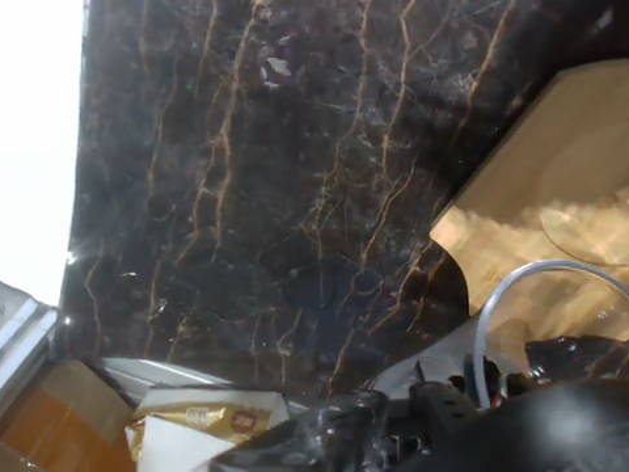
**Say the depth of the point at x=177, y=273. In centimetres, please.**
43.6

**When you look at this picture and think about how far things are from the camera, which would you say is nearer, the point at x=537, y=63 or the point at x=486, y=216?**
point at x=537, y=63

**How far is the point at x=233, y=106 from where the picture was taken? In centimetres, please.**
34.9

